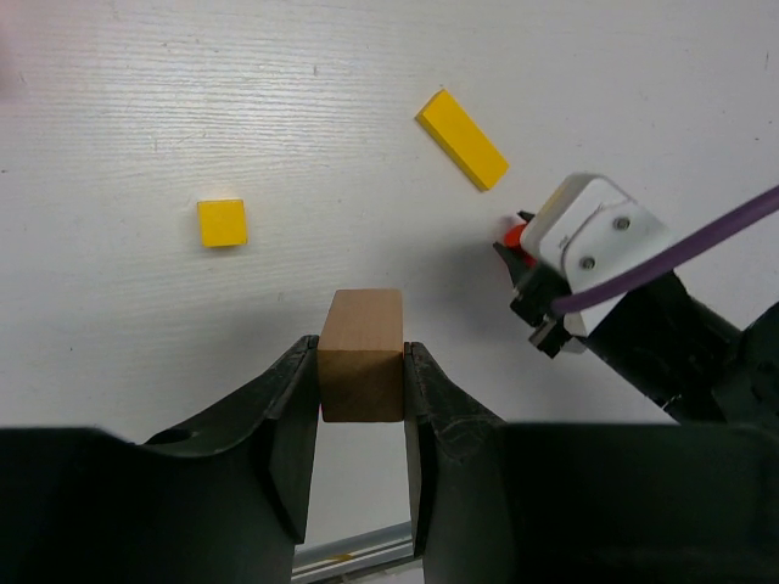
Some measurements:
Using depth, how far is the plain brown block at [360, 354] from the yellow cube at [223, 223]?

16.5 cm

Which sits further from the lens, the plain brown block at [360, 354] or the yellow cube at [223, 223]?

the yellow cube

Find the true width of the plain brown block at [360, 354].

2.3 cm

